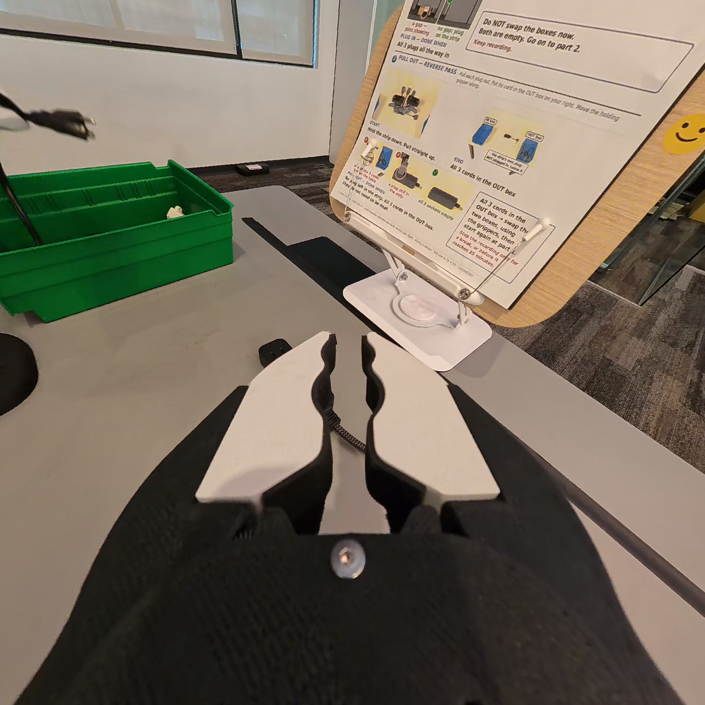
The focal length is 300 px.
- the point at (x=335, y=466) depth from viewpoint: 31.1 centimetres
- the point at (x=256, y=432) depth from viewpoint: 7.9 centimetres
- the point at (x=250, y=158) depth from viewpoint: 278.6 centimetres
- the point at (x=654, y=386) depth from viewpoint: 154.1 centimetres
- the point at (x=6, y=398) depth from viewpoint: 29.7 centimetres
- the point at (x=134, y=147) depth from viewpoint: 219.7 centimetres
